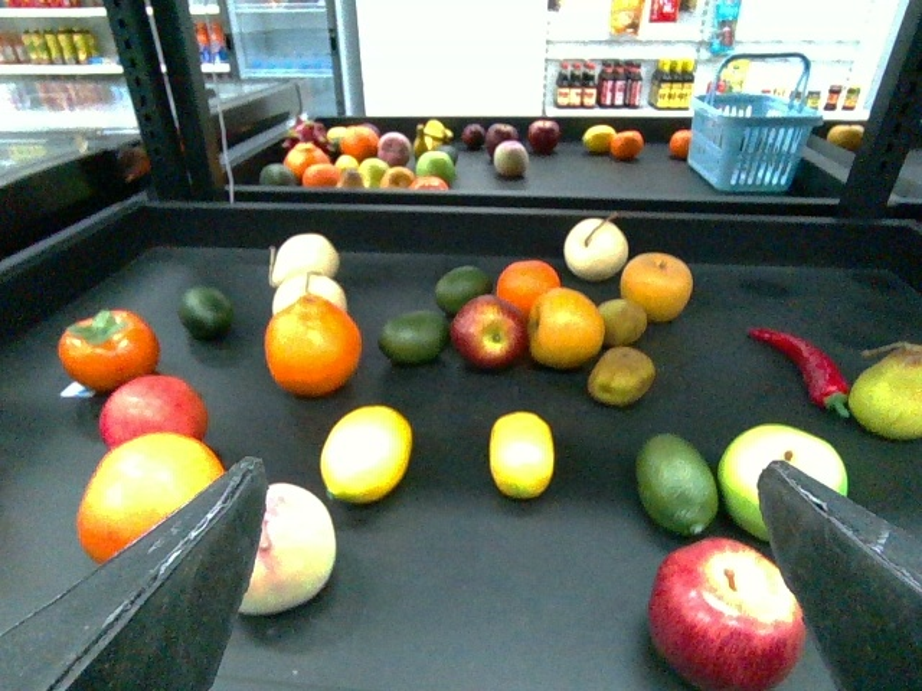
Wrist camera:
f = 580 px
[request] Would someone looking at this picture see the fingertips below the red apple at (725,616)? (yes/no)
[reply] no
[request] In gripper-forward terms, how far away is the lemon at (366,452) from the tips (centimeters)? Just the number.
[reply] 29.0
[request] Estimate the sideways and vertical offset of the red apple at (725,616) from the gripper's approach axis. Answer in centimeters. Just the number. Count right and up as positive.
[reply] [13.7, -21.3]
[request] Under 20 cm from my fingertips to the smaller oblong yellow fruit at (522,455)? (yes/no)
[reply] no
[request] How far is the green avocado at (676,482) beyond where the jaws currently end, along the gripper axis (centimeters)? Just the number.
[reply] 25.7
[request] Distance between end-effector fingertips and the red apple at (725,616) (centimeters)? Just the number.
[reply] 28.1
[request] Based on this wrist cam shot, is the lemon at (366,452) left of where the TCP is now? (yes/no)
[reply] yes
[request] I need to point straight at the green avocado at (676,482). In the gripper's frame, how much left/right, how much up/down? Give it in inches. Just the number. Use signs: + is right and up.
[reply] [6.2, -9.4]
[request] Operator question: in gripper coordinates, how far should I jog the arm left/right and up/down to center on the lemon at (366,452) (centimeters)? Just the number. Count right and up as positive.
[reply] [-8.6, -23.7]
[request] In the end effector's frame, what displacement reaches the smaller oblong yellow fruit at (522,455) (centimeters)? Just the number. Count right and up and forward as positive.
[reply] [4.1, -24.2, 29.3]
